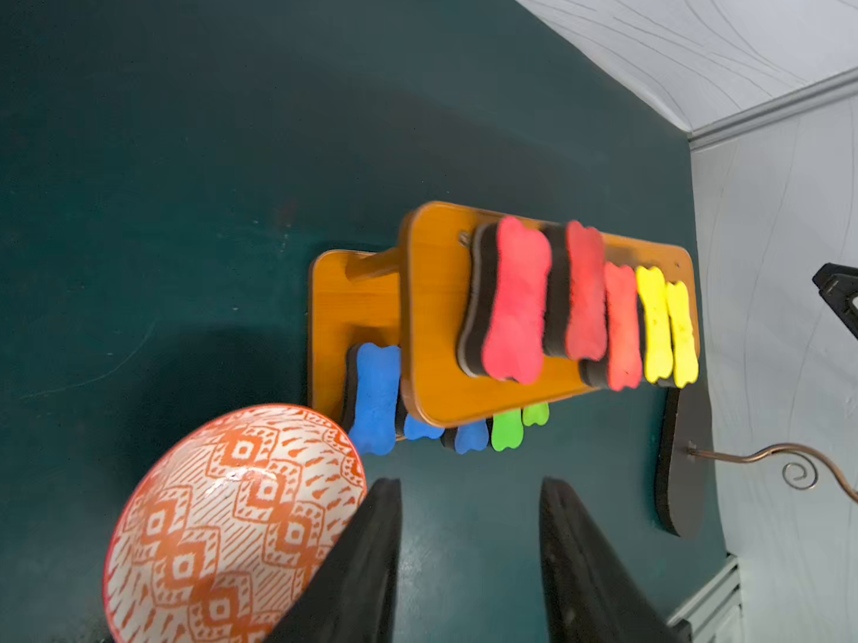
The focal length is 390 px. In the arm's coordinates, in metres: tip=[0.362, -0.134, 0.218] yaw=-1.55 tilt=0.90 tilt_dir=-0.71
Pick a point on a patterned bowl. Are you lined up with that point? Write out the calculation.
Patterned bowl: at (238, 512)
Spot straight below the gripper: (286, 417)
Error right in the image: about -0.013 m
Error up in the image: about -0.054 m
Image right, in the arm's axes = (cos(yaw), sin(yaw)) = (cos(-1.55), sin(-1.55)) = (0.021, -1.000)
Image up, in the arm's axes = (-sin(yaw), cos(yaw)) = (1.000, 0.021)
Move = error right * image right + error up * image up = -0.013 * (0.021, -1.000) + (-0.054) * (1.000, 0.021) = (-0.054, 0.012) m
New position = tip + move = (0.362, -0.134) + (-0.054, 0.012) = (0.308, -0.122) m
Distance to move = sqrt((-0.054)^2 + 0.012^2) = 0.055 m
Lined up (within 0.02 m)? 0.055 >= 0.02, so no
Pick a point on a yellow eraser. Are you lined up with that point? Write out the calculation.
Yellow eraser: at (648, 275)
Spot straight below the gripper: (286, 417)
Error right in the image: about 0.191 m
Error up in the image: about 0.078 m
Image right, in the arm's axes = (cos(yaw), sin(yaw)) = (cos(-1.55), sin(-1.55)) = (0.021, -1.000)
Image up, in the arm's axes = (-sin(yaw), cos(yaw)) = (1.000, 0.021)
Move = error right * image right + error up * image up = 0.191 * (0.021, -1.000) + 0.078 * (1.000, 0.021) = (0.082, -0.189) m
New position = tip + move = (0.362, -0.134) + (0.082, -0.189) = (0.444, -0.323) m
Distance to move = sqrt(0.082^2 + (-0.189)^2) = 0.206 m
Lined up (within 0.02 m)? 0.206 >= 0.02, so no
